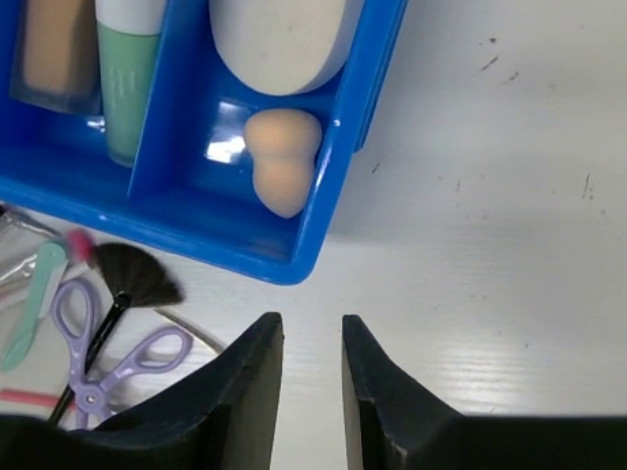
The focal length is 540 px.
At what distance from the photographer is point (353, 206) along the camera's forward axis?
0.990 ft

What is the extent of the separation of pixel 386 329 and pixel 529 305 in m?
0.08

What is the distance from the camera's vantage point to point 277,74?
0.847ft

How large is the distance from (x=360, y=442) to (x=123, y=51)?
210 millimetres

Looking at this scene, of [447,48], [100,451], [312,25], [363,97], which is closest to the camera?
[100,451]

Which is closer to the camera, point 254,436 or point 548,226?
point 254,436

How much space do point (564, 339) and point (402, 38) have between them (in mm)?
194

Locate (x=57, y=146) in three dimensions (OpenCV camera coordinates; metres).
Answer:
(-0.142, -0.049, 0.303)

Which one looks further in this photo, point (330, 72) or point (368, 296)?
point (368, 296)

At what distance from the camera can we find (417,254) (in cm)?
30.4

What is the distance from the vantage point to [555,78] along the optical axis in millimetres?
279

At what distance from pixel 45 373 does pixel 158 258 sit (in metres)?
0.11

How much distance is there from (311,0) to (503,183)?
5.50 inches

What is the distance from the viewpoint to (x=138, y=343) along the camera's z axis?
33.0 centimetres

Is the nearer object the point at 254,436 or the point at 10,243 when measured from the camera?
the point at 254,436

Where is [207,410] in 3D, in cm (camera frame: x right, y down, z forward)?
(-1.6, 2.6, 8.0)

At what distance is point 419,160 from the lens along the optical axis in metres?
0.29

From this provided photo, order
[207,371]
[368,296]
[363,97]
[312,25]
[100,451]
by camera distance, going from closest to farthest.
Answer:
[100,451], [207,371], [363,97], [312,25], [368,296]

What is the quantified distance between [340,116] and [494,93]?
0.11m

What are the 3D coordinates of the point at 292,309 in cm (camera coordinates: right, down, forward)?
(-1.2, 4.5, 31.7)

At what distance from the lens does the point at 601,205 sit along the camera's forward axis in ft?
0.95

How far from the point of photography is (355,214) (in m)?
0.30

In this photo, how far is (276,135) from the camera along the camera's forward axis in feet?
0.85
